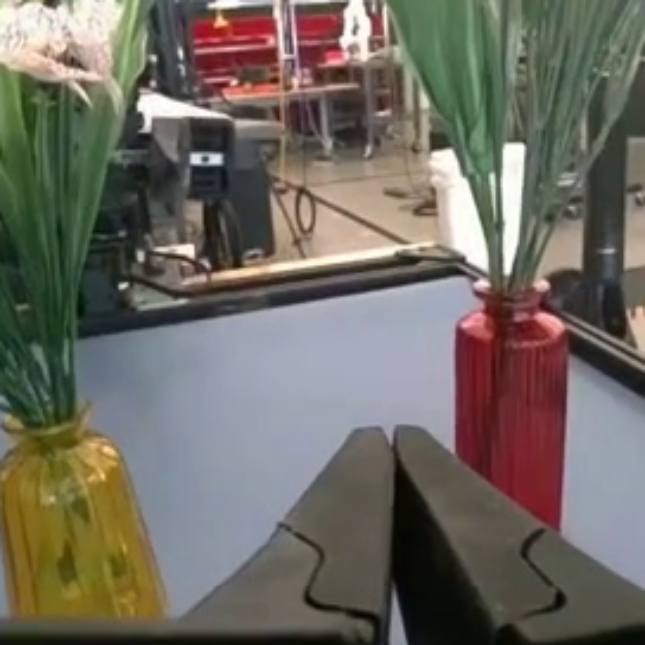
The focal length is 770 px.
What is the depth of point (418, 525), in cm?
8.3
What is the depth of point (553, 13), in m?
0.299
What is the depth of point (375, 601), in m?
0.062
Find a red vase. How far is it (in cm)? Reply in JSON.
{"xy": [511, 399], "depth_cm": 34.6}
